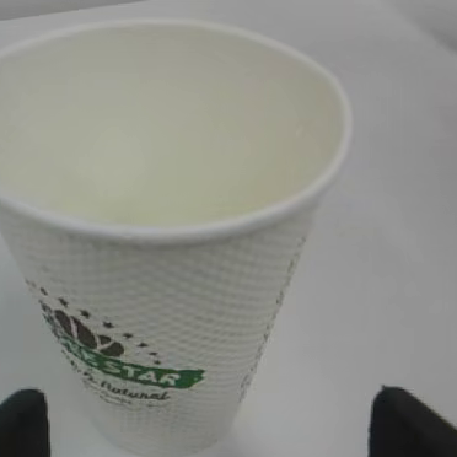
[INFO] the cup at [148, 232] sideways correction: 1.1 cm left.
